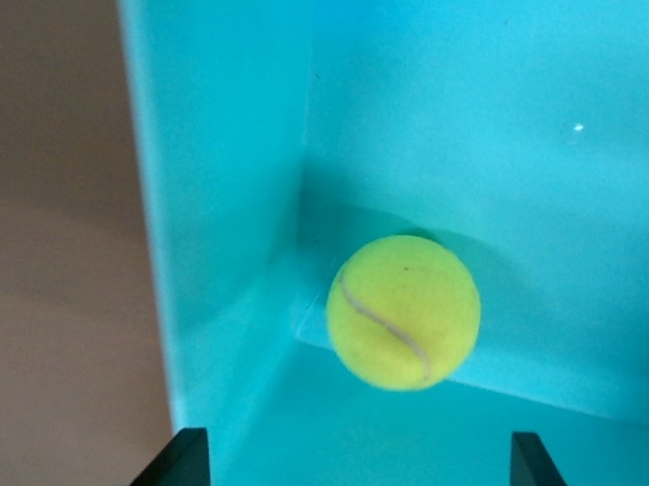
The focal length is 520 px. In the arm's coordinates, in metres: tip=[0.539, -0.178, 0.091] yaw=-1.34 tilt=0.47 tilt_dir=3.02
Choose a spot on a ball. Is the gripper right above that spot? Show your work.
Ball: pixel (402, 302)
Going straight down, the gripper lands at: (383, 371)
Error right in the image ≈ 0.005 m
Error up in the image ≈ 0.027 m
Image right, in the arm's axes = (cos(yaw), sin(yaw)) = (cos(-1.34), sin(-1.34)) = (0.229, -0.973)
Image up, in the arm's axes = (-sin(yaw), cos(yaw)) = (0.973, 0.229)
Move = error right · image right + error up · image up = 0.005 · (0.229, -0.973) + 0.027 · (0.973, 0.229) = (0.027, 0.001) m
Goal = tip + move = (0.539, -0.178) + (0.027, 0.001) = (0.566, -0.177) m
Distance to move = √(0.027² + 0.001²) = 0.027 m
Lined up (within 0.02 m)? 0.027 ≥ 0.02, so no
